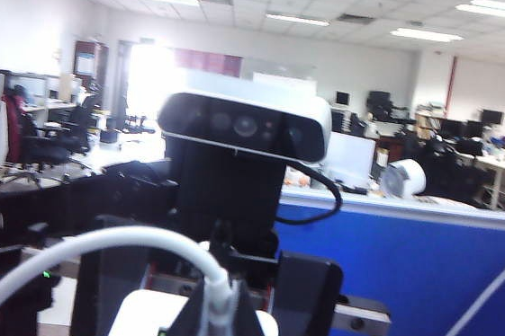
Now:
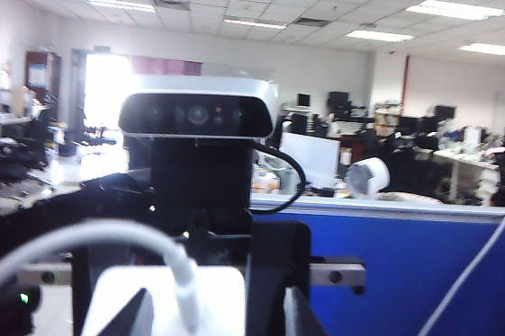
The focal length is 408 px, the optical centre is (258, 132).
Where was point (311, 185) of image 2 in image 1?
[344, 184]
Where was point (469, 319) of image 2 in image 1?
[502, 332]
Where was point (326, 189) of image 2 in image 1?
[358, 188]
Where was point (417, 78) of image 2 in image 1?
[464, 81]
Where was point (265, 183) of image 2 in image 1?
[296, 179]
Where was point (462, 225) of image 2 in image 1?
[501, 233]
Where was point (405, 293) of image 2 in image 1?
[435, 300]
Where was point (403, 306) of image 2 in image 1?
[432, 313]
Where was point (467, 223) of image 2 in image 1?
out of view
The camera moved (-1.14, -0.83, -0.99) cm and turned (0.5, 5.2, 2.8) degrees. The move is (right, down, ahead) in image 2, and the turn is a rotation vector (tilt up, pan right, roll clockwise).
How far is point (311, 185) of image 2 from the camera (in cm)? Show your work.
In image 1: (344, 184)
Lens distortion: small
Corrected for the turn = (344, 184) rotated by (-0.5, -5.2, -2.8) degrees = (309, 184)
Disparity in x = 309 - 311 = -2 px, too small to triangulate
Estimated depth ≈ 264.3 cm
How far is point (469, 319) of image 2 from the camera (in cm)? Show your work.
In image 1: (502, 332)
Lens distortion: small
Corrected for the turn = (502, 332) rotated by (-0.5, -5.2, -2.8) degrees = (464, 316)
Disparity in x = 464 - 469 = -5 px, too small to triangulate
Estimated depth ≈ 70.5 cm
